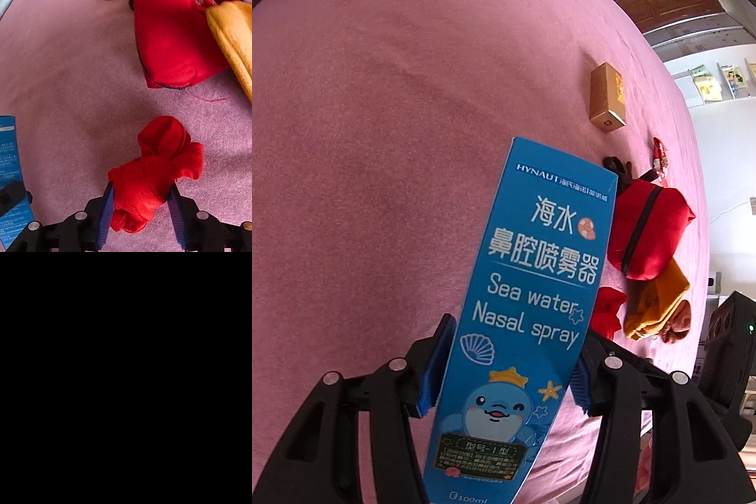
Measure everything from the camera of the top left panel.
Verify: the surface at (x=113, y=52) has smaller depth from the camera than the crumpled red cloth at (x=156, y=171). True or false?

False

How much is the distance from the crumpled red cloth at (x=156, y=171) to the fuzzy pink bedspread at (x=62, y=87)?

About 14.6 cm

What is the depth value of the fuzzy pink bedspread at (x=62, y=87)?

About 18.0 cm

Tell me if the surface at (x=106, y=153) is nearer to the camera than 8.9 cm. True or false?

False

